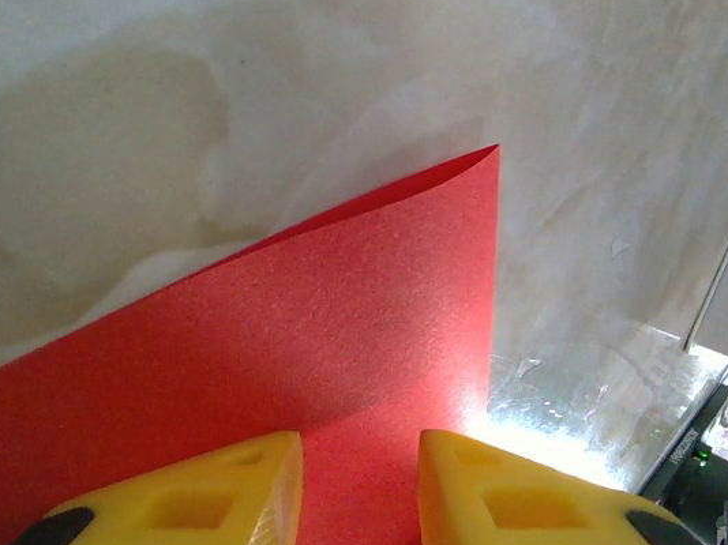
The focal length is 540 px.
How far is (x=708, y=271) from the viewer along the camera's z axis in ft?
0.903

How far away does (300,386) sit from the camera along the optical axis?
3.43 inches

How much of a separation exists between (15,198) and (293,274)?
0.121 feet

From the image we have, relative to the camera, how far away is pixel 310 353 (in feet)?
0.282

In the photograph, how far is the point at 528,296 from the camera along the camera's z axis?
138 millimetres

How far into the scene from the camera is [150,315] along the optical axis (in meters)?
0.065

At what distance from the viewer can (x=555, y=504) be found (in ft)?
0.232

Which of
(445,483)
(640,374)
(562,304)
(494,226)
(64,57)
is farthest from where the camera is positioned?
(640,374)

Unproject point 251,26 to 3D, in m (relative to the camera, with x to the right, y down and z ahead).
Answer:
(-0.013, -0.029, 0.062)

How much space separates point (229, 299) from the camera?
0.072 meters

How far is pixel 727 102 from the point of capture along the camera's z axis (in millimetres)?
201

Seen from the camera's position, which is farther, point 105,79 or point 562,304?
point 562,304

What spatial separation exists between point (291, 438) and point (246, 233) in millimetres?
35

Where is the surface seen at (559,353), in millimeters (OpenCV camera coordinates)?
(61, 25, 169)

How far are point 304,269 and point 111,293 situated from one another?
0.027m

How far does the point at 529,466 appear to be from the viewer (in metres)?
0.077

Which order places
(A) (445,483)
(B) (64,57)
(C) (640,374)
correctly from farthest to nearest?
(C) (640,374) > (A) (445,483) > (B) (64,57)

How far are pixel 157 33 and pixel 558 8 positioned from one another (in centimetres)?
8.1

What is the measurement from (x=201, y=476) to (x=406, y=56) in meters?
0.068

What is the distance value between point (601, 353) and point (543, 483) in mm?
142

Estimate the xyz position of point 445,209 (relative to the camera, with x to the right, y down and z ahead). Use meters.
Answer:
(0.015, -0.011, 0.097)

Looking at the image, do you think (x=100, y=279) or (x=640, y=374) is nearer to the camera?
(x=100, y=279)

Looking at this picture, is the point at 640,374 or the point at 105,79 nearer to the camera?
the point at 105,79
